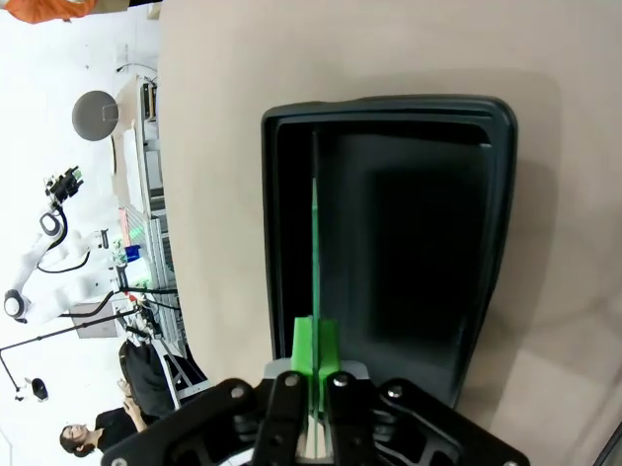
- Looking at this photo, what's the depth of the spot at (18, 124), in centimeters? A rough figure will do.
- It's about 197 cm away.
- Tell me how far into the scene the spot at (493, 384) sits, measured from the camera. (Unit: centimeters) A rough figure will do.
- Maybe 14 cm.
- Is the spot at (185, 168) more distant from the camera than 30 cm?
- yes
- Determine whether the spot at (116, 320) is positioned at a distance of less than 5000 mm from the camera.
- yes
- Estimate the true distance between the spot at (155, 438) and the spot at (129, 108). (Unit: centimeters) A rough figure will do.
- Straight line: 155 cm.
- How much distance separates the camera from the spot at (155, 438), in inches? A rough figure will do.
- Estimated at 3 in.
